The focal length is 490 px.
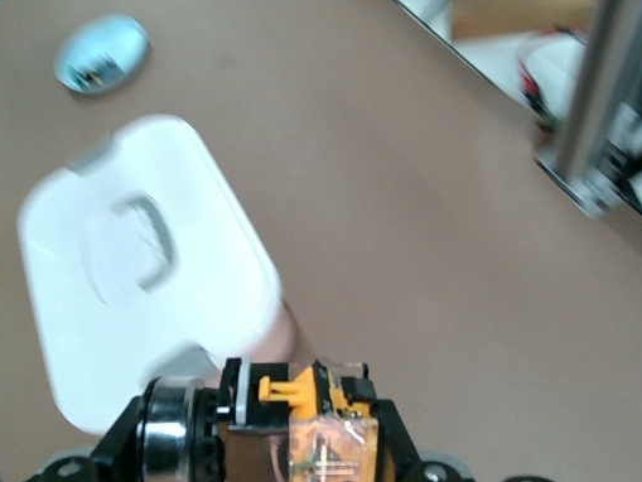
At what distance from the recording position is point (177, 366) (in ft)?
1.387

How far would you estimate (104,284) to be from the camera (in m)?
0.484

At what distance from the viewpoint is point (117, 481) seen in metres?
0.118

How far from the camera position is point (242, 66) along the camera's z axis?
82.6 cm

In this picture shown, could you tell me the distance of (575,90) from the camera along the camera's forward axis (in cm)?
48.5

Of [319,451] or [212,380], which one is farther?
[212,380]

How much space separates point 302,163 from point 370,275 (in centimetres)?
20.5

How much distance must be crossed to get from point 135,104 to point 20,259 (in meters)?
0.325

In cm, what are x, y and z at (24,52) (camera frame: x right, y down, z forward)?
(-64.5, -41.1, 102.7)

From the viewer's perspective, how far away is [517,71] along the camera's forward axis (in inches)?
26.79

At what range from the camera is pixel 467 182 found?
0.617 metres

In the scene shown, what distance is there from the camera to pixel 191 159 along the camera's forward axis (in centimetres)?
53.7

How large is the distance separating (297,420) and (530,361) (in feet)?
1.446

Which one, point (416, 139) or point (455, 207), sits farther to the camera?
point (416, 139)

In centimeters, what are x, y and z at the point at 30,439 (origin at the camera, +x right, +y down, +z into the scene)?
(-36.4, 25.0, 59.1)

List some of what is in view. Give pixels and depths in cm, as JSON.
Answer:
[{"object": "box", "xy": [146, 271], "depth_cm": 47.9}, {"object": "orange switch", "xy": [294, 447], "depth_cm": 12.7}]

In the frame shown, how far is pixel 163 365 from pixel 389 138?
1.397ft
